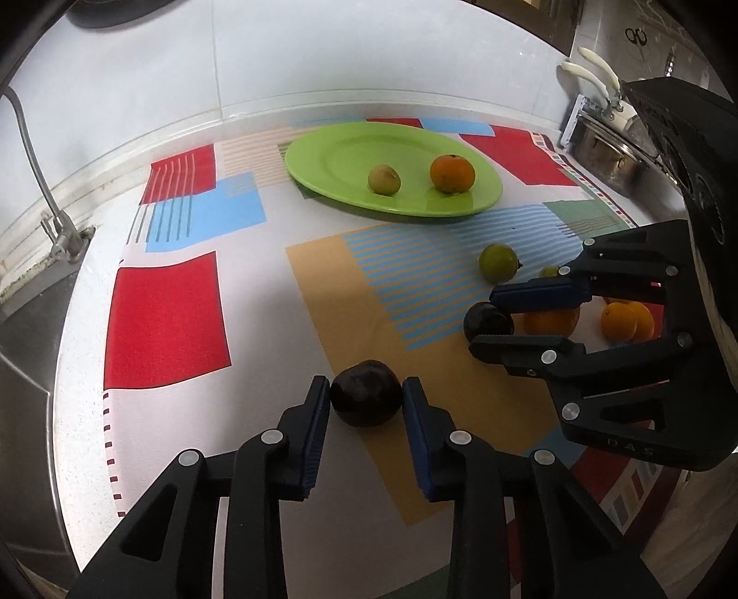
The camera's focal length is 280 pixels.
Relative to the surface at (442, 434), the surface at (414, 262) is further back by 10.6 centimeters.
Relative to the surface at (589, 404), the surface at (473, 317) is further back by 7.2 centimeters.
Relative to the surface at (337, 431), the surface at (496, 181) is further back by 12.1 centimeters.
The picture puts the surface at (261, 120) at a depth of 27.6 centimeters.
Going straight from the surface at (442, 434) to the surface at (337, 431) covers 5.7 centimeters.
